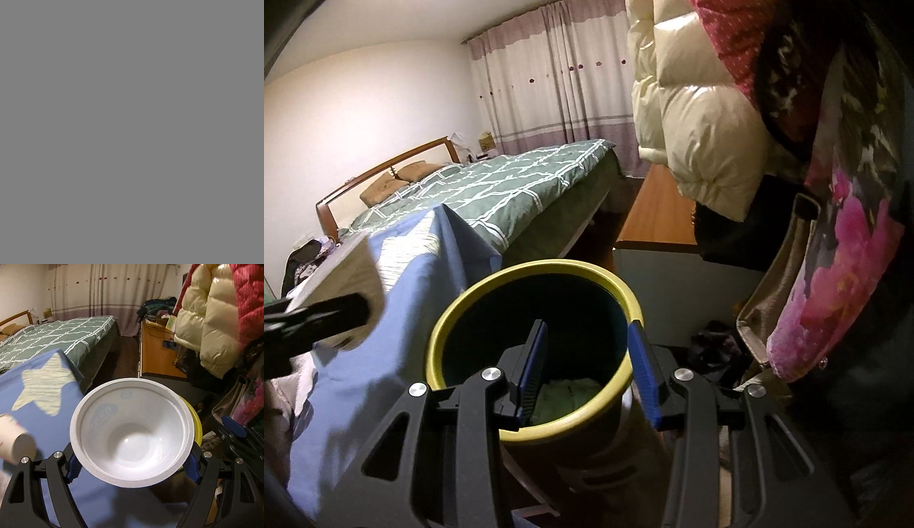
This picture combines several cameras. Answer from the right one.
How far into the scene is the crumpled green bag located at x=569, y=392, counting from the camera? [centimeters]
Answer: 37.9 centimeters
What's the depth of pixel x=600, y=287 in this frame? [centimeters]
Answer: 29.1 centimeters
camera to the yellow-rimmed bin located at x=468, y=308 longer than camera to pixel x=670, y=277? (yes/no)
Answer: no
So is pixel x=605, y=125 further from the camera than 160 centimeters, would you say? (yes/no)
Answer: yes
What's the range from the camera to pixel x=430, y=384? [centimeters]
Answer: 18.3 centimeters
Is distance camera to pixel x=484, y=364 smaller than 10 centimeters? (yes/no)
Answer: no
